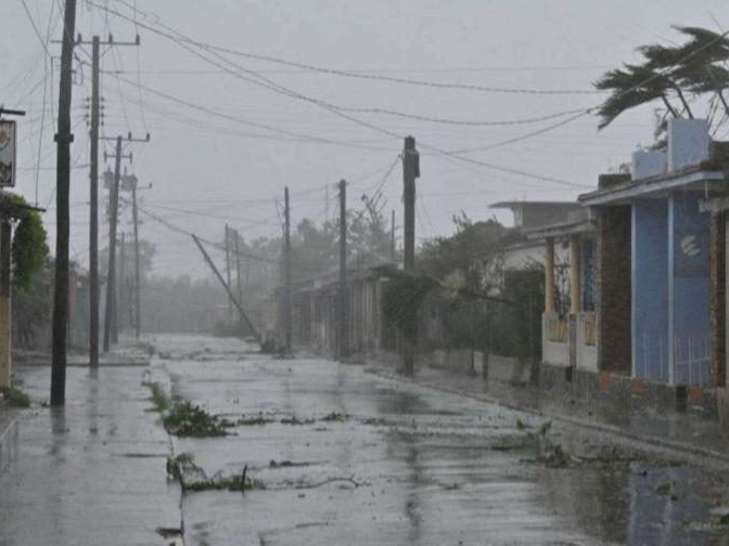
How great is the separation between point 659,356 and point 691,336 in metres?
2.97

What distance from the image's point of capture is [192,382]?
4344 cm

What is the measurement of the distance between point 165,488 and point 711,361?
1486cm

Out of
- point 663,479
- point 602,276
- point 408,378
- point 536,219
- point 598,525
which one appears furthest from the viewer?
point 536,219

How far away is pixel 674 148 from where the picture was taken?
1269 inches

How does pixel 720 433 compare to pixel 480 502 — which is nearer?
pixel 480 502

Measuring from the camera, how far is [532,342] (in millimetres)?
42782

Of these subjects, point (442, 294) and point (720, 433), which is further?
point (442, 294)

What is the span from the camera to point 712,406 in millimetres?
27709

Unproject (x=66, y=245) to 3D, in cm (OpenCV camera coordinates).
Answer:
(-572, -53, 3228)

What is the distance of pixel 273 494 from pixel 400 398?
20.0m

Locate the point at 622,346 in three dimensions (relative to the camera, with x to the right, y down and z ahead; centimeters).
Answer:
(552, 157, 3566)

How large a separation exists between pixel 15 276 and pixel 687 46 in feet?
51.7

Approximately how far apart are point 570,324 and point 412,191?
13522 mm

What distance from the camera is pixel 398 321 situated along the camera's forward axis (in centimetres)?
5061

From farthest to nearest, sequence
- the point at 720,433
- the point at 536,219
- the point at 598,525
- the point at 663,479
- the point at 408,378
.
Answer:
the point at 536,219
the point at 408,378
the point at 720,433
the point at 663,479
the point at 598,525

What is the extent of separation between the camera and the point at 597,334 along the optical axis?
118ft

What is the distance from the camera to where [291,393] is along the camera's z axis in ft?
124

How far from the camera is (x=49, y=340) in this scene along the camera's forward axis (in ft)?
231

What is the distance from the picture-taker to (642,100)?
38914 millimetres

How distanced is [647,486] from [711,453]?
4223 millimetres

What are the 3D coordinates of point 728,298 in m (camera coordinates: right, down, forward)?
(6.01, 0.42, 27.45)

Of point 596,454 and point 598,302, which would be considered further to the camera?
point 598,302
